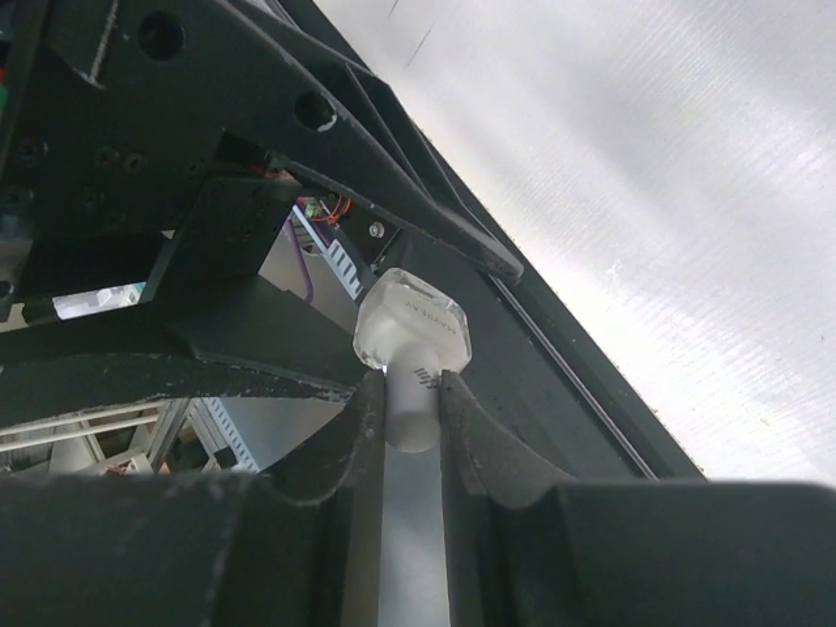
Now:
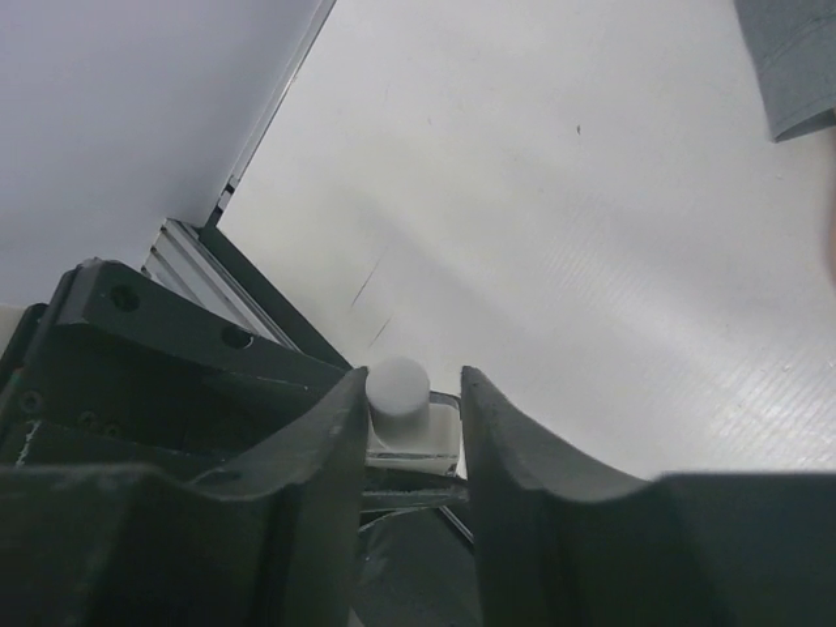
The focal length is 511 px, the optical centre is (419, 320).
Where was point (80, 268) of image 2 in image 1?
moved
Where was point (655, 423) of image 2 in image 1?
[727, 153]
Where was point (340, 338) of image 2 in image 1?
[376, 57]
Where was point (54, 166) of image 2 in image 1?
out of view
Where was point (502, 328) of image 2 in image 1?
[559, 32]
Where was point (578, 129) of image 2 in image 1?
out of view
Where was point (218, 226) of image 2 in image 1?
out of view
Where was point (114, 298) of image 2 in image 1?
moved
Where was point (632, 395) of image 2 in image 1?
[707, 116]
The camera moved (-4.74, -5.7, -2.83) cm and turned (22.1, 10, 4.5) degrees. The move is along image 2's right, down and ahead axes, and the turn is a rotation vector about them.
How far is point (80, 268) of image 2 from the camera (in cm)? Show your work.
Same point in image 1: it moved, so can't triangulate
Depth ≈ 13.9 cm
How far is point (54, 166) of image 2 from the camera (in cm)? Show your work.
Same point in image 1: out of view, so can't triangulate
Depth ≈ 48.9 cm
